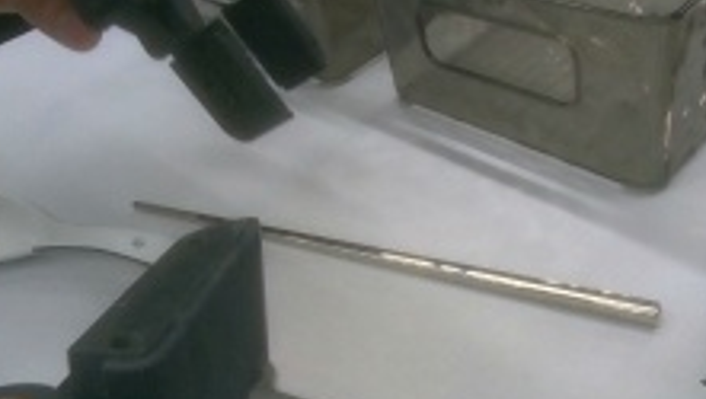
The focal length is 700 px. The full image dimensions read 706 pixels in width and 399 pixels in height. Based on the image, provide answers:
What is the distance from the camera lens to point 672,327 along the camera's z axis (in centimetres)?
21.9

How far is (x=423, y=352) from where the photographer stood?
0.237 m

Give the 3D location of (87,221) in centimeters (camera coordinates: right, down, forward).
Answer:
(-12.5, 1.1, 34.4)

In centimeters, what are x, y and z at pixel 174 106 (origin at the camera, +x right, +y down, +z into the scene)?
(-10.0, -5.3, 41.0)

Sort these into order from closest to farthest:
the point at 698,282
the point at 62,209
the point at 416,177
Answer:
the point at 698,282, the point at 416,177, the point at 62,209

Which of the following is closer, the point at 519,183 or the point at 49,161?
the point at 519,183

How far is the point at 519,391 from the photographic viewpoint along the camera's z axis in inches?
8.51

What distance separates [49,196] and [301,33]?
6.63 inches

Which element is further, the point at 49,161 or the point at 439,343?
the point at 49,161

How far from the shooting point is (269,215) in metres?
0.315

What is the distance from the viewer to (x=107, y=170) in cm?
37.3

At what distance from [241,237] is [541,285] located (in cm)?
17.5

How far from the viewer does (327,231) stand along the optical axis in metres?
0.297

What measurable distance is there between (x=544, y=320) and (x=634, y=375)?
3.6 centimetres

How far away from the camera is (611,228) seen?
10.20 inches

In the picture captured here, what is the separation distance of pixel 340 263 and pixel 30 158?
0.709ft

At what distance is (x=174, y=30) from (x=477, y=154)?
0.475 ft

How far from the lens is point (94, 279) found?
1.018 feet

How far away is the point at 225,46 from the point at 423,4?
102mm

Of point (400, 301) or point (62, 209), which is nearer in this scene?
point (400, 301)

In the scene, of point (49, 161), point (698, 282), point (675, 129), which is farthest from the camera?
point (49, 161)

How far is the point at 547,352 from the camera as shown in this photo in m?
0.224

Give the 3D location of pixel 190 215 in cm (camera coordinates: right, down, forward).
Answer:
(-7.3, 0.7, 32.7)
